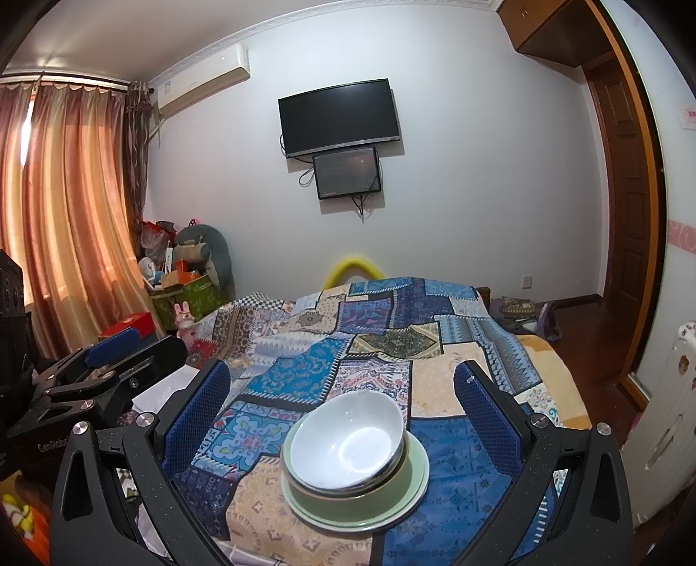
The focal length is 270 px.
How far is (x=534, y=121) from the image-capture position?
124.6cm

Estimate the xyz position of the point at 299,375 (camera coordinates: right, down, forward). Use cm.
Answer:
(-9.6, 19.7, 59.6)

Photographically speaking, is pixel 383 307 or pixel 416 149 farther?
pixel 416 149

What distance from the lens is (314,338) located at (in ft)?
2.76

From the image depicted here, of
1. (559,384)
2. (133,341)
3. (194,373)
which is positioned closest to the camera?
(133,341)

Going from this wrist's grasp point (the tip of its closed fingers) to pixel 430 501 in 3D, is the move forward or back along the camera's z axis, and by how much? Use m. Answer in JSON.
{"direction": "forward", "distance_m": 0.112}

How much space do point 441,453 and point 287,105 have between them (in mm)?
1881

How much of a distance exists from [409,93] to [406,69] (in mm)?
206

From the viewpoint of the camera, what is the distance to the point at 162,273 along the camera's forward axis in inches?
63.34

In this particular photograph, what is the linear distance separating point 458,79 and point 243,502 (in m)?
2.18

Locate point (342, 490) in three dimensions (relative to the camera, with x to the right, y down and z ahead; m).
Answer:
(0.002, 0.200, 0.215)

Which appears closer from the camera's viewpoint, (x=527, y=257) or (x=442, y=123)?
(x=442, y=123)

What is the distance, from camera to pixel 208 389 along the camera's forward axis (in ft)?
0.33

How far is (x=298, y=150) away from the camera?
5.006 ft

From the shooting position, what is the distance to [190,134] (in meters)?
1.64

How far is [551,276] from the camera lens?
1598 millimetres

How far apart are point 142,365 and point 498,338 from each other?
69.1 centimetres

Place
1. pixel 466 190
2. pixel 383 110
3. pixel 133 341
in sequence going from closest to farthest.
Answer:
pixel 133 341 → pixel 383 110 → pixel 466 190

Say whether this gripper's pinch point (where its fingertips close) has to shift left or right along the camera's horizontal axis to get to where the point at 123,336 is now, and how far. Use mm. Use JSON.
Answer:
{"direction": "left", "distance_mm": 186}

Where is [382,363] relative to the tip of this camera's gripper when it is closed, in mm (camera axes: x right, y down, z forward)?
(92, 129, 456)

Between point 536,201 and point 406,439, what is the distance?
1919 mm

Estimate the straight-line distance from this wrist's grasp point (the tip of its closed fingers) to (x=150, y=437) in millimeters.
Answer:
94

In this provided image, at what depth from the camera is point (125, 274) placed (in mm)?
1406

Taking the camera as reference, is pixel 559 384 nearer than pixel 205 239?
Yes

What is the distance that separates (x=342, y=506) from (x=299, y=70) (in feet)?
7.00

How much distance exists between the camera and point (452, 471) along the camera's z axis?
11.04 inches

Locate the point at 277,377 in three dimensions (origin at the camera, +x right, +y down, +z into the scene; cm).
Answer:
(-14.6, 20.5, 59.2)
